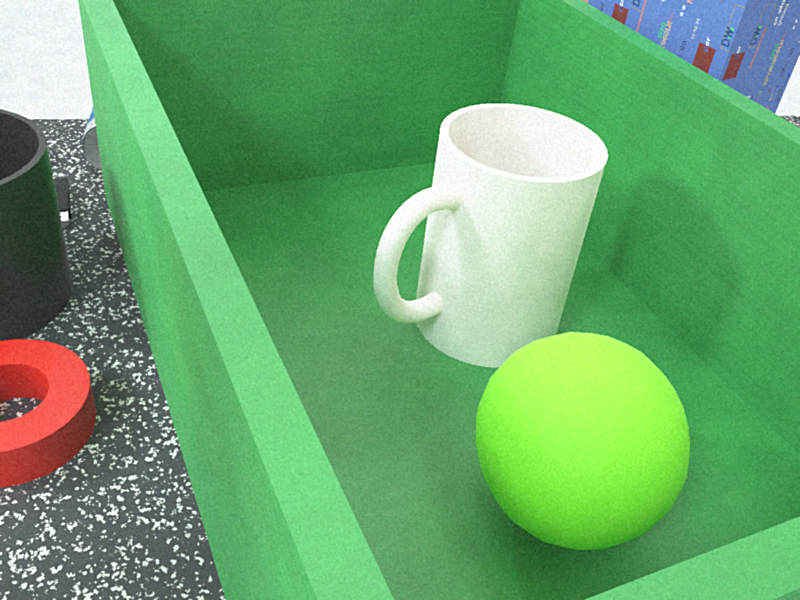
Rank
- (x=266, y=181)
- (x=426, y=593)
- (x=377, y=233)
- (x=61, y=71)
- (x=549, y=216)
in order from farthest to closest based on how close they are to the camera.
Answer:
1. (x=61, y=71)
2. (x=266, y=181)
3. (x=377, y=233)
4. (x=549, y=216)
5. (x=426, y=593)

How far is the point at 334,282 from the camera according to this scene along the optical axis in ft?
1.35

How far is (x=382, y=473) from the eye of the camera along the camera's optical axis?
1.039 ft

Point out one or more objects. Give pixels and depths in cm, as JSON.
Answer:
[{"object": "mug", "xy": [495, 231], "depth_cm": 32.9}]

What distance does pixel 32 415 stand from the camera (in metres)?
0.30

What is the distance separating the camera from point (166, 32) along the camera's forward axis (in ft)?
1.33

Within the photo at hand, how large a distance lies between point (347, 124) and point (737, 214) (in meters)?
0.23

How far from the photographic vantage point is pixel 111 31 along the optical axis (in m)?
0.34

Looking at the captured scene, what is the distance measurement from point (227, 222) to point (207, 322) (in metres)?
0.25

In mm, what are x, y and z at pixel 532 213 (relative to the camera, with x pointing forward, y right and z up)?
(322, 53, 35)

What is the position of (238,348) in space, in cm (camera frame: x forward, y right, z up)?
(19.3, -3.9, -1.2)

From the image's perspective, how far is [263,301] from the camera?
1.293 ft

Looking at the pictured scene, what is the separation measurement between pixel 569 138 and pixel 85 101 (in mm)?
2018

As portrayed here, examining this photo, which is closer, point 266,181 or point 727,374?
point 727,374

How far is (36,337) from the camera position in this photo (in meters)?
0.36

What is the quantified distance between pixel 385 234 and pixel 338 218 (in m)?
0.14

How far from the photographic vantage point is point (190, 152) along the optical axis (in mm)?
451

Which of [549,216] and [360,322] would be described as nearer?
[549,216]
